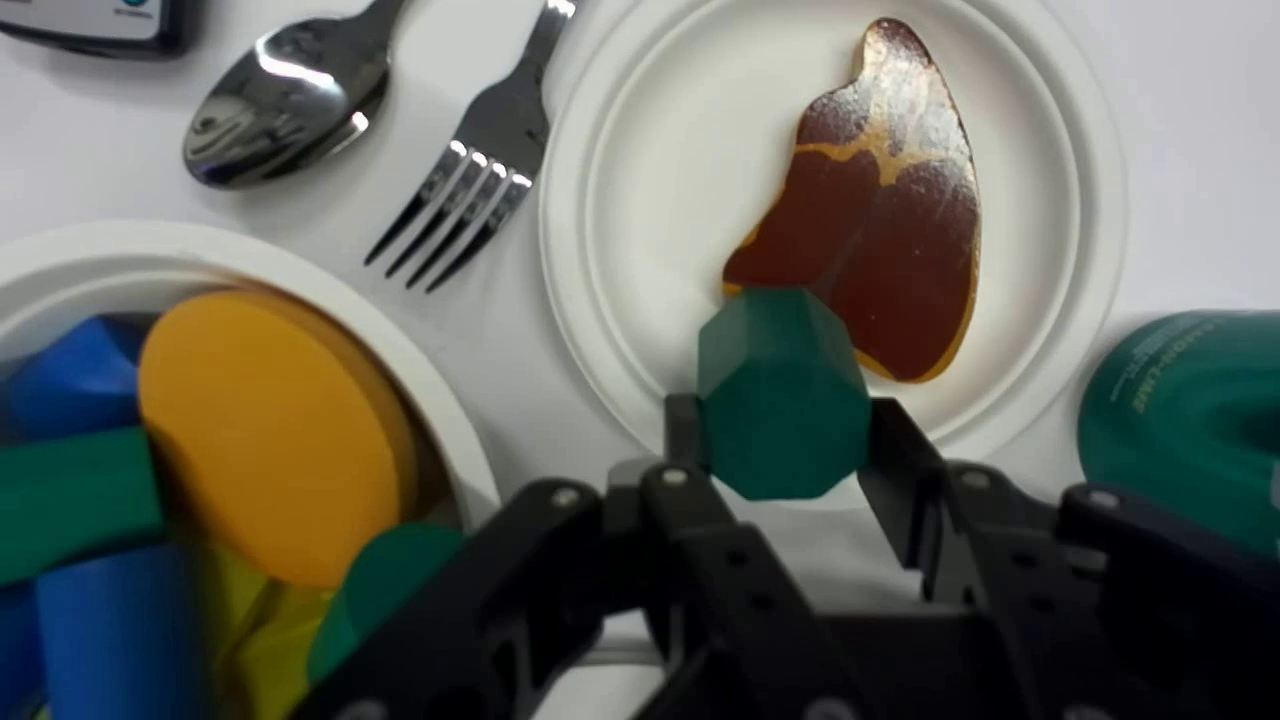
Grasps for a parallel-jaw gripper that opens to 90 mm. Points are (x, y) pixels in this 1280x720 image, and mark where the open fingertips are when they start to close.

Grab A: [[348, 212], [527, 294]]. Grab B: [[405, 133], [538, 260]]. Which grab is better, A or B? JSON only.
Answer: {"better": "A", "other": "slips"}

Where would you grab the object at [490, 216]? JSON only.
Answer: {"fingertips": [[371, 177], [511, 294]]}

